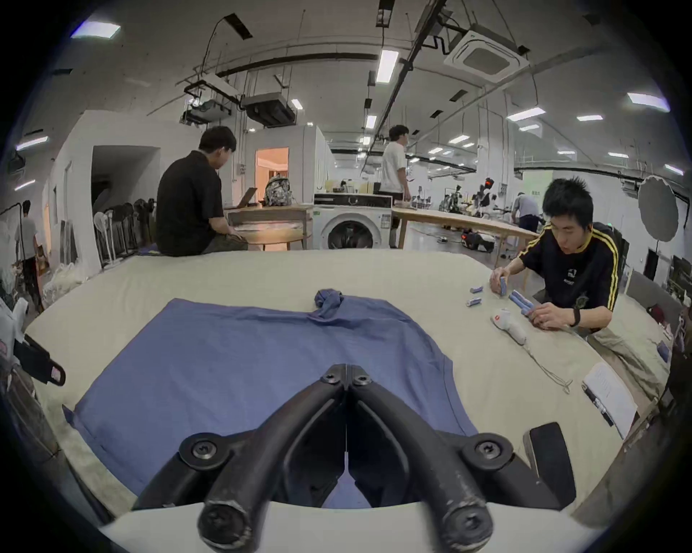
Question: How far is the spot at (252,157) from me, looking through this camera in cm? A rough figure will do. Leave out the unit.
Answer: 551

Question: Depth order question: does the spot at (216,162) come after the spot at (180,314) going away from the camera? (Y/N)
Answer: Y

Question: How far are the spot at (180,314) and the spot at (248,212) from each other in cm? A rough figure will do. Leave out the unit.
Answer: 132

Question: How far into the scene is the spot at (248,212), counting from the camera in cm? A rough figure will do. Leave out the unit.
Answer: 152

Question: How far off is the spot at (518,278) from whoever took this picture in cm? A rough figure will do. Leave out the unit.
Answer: 236

